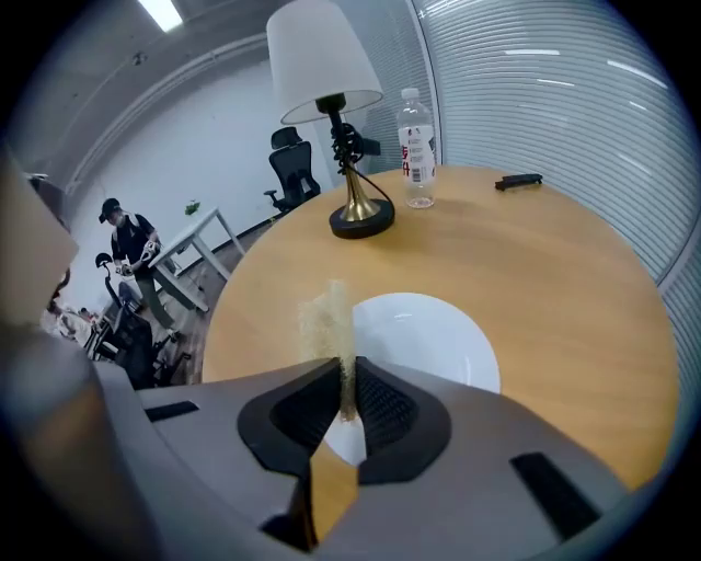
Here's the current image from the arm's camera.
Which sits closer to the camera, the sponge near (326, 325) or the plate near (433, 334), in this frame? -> the sponge
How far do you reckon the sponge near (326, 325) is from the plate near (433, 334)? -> about 9.6 cm
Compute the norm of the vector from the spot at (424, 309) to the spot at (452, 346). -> about 4.5 cm
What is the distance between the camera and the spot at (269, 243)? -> about 37.8 cm
